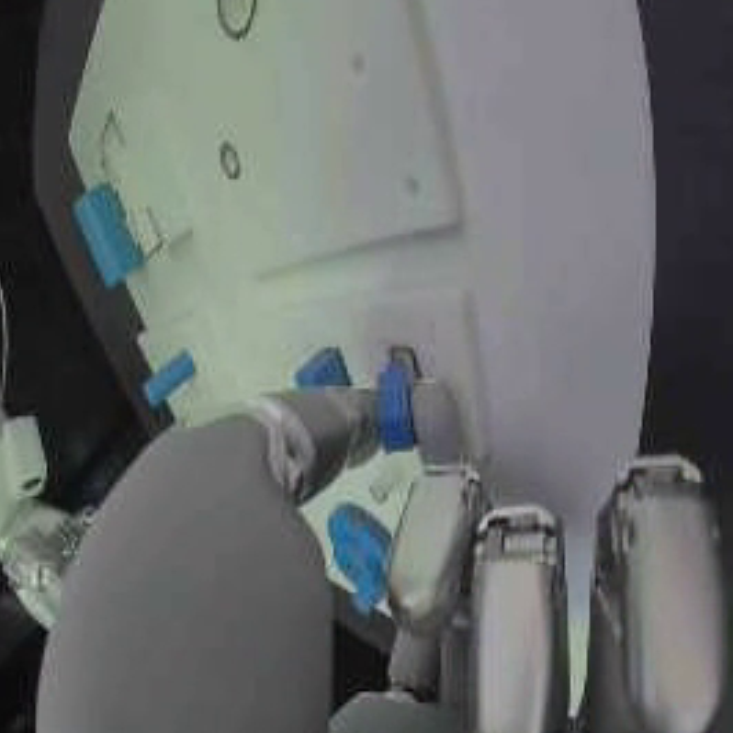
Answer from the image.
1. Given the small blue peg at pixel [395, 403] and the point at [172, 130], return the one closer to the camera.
The nearer one is the small blue peg at pixel [395, 403].
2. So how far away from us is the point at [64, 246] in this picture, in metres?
Somewhere near 0.453 metres.
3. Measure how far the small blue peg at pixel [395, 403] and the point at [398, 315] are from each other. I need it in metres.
I get 0.024 metres.
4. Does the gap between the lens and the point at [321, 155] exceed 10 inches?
no
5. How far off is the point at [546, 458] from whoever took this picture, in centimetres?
About 11.4 centimetres from the camera.
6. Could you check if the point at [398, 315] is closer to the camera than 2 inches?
no
